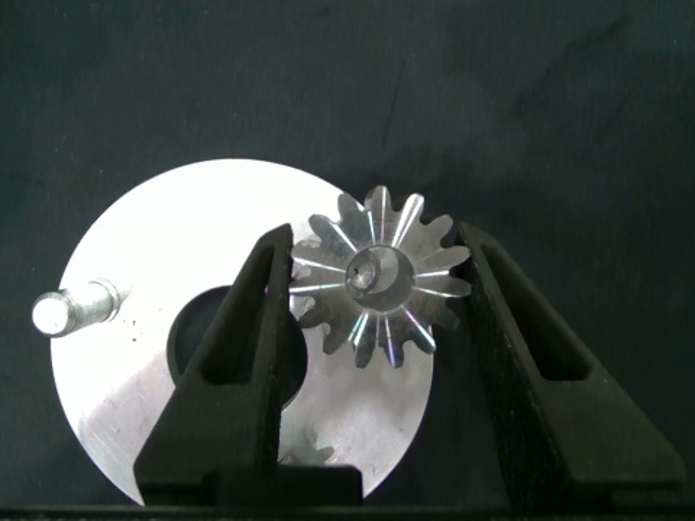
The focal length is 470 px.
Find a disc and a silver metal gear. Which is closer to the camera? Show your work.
Disc: at (167, 245), depth ~ 16.1 cm
Silver metal gear: at (372, 287), depth ~ 10.5 cm
Comparison: 10.5 < 16.1
Closer: silver metal gear
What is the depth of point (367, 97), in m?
0.159
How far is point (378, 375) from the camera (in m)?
0.162
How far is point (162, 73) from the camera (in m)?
0.162
